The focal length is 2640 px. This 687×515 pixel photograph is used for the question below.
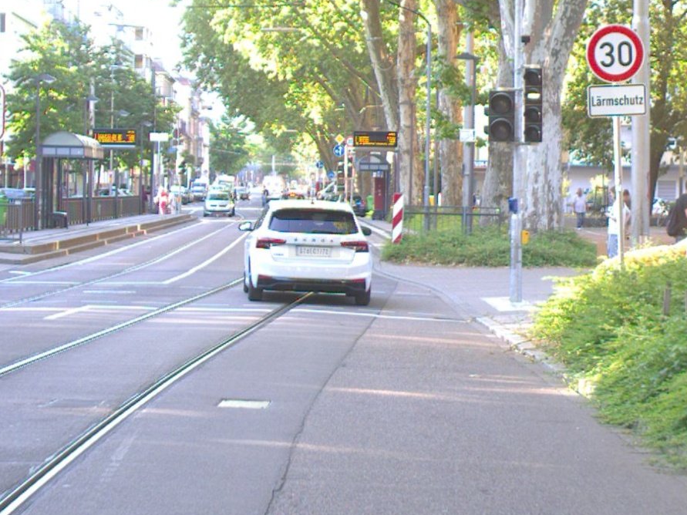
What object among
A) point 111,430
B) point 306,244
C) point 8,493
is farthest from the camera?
point 306,244

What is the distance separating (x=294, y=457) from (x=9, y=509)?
283 cm

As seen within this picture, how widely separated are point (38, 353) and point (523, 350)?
5.75 m

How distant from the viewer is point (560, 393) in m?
21.3

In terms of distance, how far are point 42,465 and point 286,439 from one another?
208 cm

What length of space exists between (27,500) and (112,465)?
1.54m

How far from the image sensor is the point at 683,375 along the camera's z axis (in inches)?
739

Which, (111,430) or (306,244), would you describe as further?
(306,244)

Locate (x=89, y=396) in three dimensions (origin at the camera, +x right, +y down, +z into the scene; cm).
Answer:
(-186, 101, 1934)

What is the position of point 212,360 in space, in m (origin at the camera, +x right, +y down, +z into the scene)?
(-1.16, 0.91, 23.44)

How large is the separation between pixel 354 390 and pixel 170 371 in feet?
6.33

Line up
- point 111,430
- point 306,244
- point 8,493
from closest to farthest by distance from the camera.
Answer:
1. point 8,493
2. point 111,430
3. point 306,244

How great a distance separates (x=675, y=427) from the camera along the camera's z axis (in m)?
17.2

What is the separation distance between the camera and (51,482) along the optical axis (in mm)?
13846

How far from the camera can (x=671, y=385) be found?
744 inches

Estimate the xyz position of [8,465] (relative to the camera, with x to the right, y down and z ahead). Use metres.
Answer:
(-1.83, 1.13, 14.48)

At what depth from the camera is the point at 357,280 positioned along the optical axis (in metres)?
36.0

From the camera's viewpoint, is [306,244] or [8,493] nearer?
[8,493]

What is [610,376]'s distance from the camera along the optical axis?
22.0 metres

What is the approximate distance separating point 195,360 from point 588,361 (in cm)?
391

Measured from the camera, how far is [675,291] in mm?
23941

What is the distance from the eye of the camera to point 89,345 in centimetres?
2533
